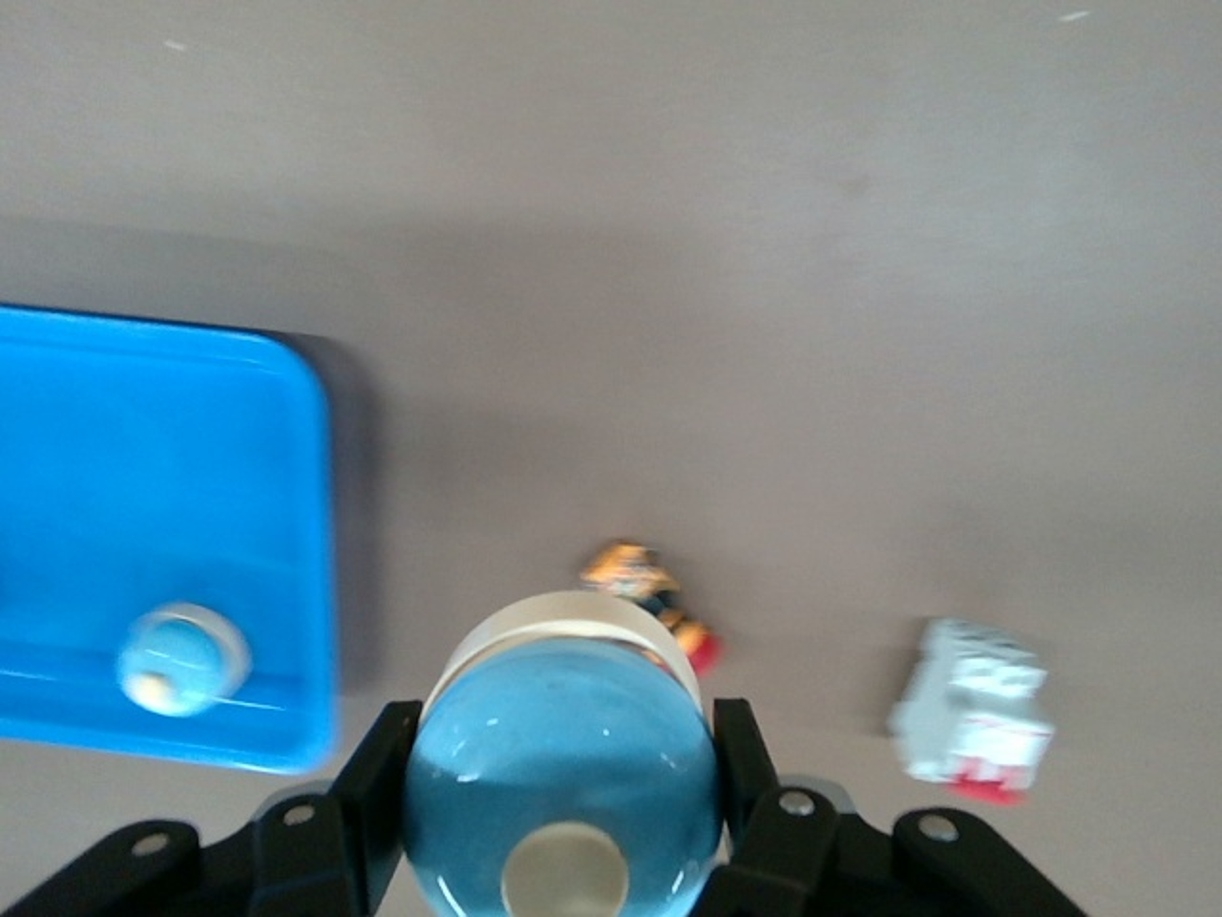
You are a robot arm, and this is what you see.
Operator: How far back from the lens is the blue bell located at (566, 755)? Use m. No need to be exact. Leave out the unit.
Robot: 0.12
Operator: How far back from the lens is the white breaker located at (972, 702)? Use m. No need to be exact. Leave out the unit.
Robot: 0.36
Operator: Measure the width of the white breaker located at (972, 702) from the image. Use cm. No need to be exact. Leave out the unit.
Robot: 8
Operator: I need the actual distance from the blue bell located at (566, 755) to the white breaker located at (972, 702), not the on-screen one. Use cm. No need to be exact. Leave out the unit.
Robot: 31
